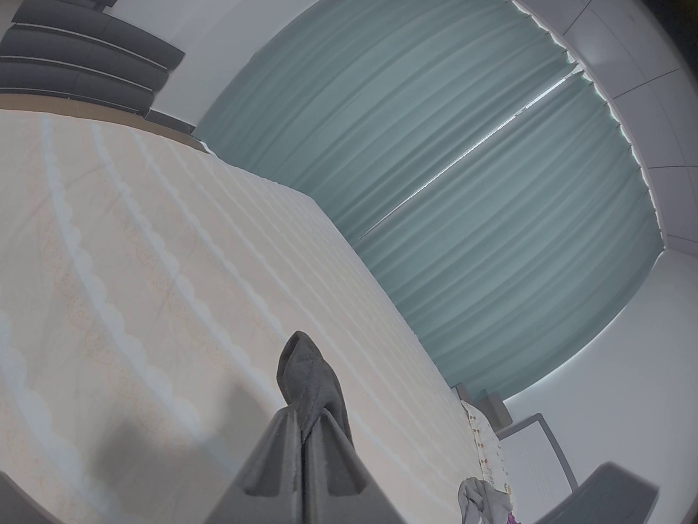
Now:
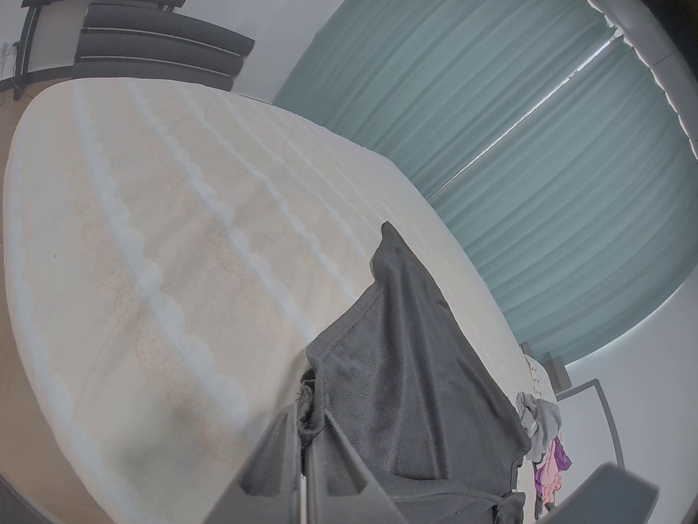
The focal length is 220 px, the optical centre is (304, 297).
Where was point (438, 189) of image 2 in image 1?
[366, 230]
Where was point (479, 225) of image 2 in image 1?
[410, 268]
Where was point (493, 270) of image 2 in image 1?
[425, 315]
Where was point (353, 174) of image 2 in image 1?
[202, 238]
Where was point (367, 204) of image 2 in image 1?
[194, 318]
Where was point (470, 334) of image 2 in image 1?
[396, 489]
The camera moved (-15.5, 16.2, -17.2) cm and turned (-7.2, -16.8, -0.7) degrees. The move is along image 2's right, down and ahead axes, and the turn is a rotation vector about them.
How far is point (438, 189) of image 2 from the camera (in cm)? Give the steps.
Match in image 1: (366, 230)
Lens distortion: too large to triangulate
Estimated depth ≈ 126.7 cm
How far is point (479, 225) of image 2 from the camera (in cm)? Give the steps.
Match in image 1: (410, 268)
Lens distortion: too large to triangulate
Estimated depth ≈ 118.9 cm
